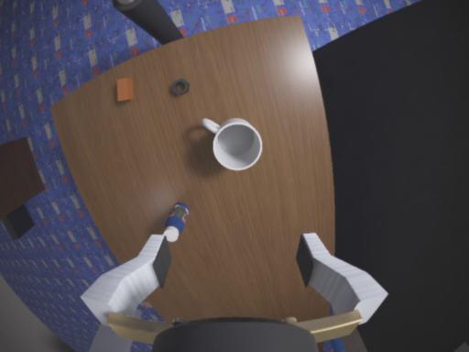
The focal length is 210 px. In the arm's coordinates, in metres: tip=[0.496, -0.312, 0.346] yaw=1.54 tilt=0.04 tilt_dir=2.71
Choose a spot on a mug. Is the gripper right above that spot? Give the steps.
Mug: pixel (235, 143)
Spot straight below the gripper: (229, 139)
Offset right in the picture ≈ 0.013 m
Offset up in the picture ≈ -0.010 m
Picture right, in the arm's axes = (cos(yaw), sin(yaw)) = (cos(1.54), sin(1.54)) = (0.031, 1.000)
Picture up, in the arm's axes = (-sin(yaw), cos(yaw)) = (-1.000, 0.031)
Move = offset right · picture right + offset up · picture up = 0.013 · (0.031, 1.000) + (-0.010) · (-1.000, 0.031) = (0.010, 0.013) m
Goal = tip + move = (0.496, -0.312) + (0.010, 0.013) = (0.506, -0.299) m
Length of the move = √(0.010² + 0.013²) = 0.016 m
Lined up (within 0.02 m)? 0.016 < 0.02, so yes
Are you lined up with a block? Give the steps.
Block: pixel (125, 89)
Spot straight below the gripper: (229, 139)
Offset right in the picture ≈ -0.224 m
Offset up in the picture ≈ 0.125 m
Picture right, in the arm's axes = (cos(yaw), sin(yaw)) = (cos(1.54), sin(1.54)) = (0.031, 1.000)
Picture up, in the arm's axes = (-sin(yaw), cos(yaw)) = (-1.000, 0.031)
Move = offset right · picture right + offset up · picture up = -0.224 · (0.031, 1.000) + 0.125 · (-1.000, 0.031) = (-0.132, -0.220) m
Goal = tip + move = (0.496, -0.312) + (-0.132, -0.220) = (0.364, -0.532) m
Length of the move = √((-0.132)² + (-0.220)²) = 0.257 m
Lined up (within 0.02 m)? 0.257 ≥ 0.02, so no
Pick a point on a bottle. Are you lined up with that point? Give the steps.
Bottle: pixel (176, 221)
Spot straight below the gripper: (229, 139)
Offset right in the picture ≈ -0.117 m
Offset up in the picture ≈ -0.157 m
Picture right, in the arm's axes = (cos(yaw), sin(yaw)) = (cos(1.54), sin(1.54)) = (0.031, 1.000)
Picture up, in the arm's axes = (-sin(yaw), cos(yaw)) = (-1.000, 0.031)
Move = offset right · picture right + offset up · picture up = -0.117 · (0.031, 1.000) + (-0.157) · (-1.000, 0.031) = (0.153, -0.122) m
Goal = tip + move = (0.496, -0.312) + (0.153, -0.122) = (0.649, -0.434) m
Length of the move = √(0.153² + (-0.122)²) = 0.196 m
Lined up (within 0.02 m)? 0.196 ≥ 0.02, so no
